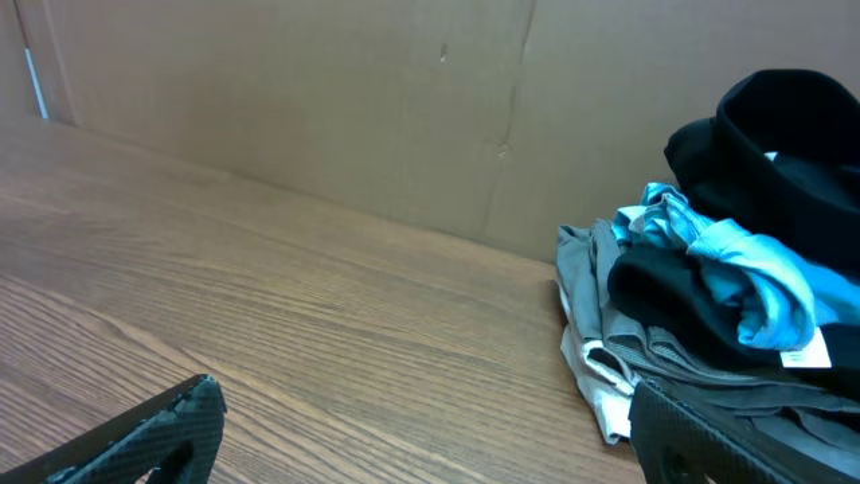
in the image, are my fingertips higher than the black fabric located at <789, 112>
no
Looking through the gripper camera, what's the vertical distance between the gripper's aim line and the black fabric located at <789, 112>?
up: 23 mm
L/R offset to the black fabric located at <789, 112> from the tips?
right: 278 mm
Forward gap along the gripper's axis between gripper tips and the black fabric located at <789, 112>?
274 mm
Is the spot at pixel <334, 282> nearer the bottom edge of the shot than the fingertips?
no
